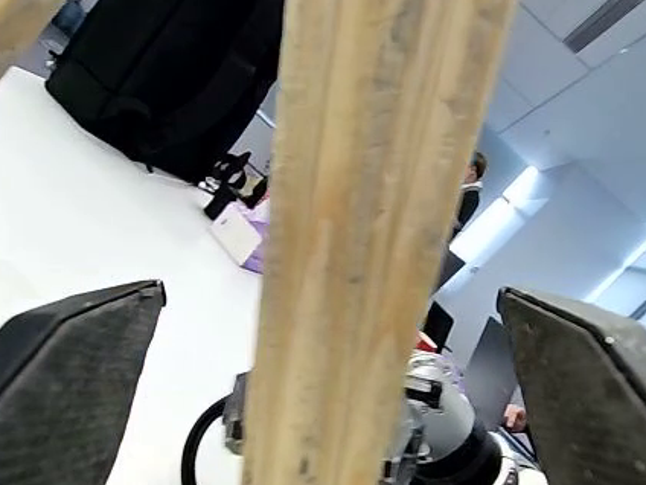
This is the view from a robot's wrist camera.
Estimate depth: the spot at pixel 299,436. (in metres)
0.110 m.
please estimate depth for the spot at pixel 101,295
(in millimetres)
82 mm.
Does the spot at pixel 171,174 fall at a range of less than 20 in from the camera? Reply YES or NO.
NO.
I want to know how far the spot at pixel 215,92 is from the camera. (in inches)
30.5 in.
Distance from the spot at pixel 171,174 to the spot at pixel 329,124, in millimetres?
841 mm.
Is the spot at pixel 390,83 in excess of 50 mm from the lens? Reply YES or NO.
YES.
